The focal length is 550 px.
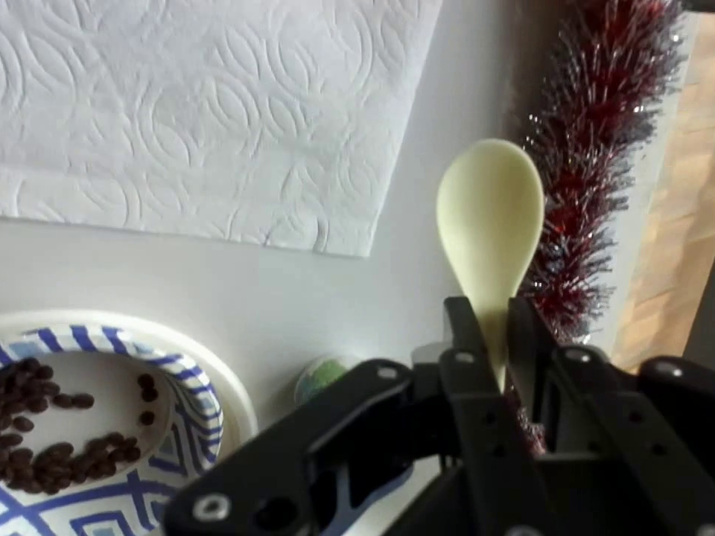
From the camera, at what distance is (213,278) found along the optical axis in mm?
334

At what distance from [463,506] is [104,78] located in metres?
0.259

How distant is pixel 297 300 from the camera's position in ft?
1.193

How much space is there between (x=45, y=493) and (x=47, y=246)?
0.158 m

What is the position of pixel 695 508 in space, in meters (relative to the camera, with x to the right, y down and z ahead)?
(0.045, 0.033, 0.070)

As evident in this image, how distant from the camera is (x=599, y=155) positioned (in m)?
0.363

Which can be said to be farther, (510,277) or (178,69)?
(178,69)

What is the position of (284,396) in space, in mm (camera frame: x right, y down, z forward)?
(-51, 91, 391)

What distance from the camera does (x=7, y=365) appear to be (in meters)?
0.305

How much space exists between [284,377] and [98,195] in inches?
6.68

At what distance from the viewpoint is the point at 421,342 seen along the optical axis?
0.422 m

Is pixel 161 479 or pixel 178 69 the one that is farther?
pixel 161 479

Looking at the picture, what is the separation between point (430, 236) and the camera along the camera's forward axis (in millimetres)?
383

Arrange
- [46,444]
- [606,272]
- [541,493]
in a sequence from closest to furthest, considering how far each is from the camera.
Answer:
[541,493]
[46,444]
[606,272]

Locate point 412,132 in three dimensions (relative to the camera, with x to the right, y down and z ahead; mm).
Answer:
(35, -85, 342)

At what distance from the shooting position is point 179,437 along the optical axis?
0.343 metres

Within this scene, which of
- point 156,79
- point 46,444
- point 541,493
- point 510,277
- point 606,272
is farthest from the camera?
point 606,272

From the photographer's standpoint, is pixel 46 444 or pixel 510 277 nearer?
pixel 510 277

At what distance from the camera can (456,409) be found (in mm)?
100

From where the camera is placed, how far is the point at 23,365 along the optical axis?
12.15 inches

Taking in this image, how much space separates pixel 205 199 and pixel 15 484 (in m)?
0.201

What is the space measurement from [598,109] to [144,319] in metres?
0.313

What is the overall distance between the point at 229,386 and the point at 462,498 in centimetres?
30.3
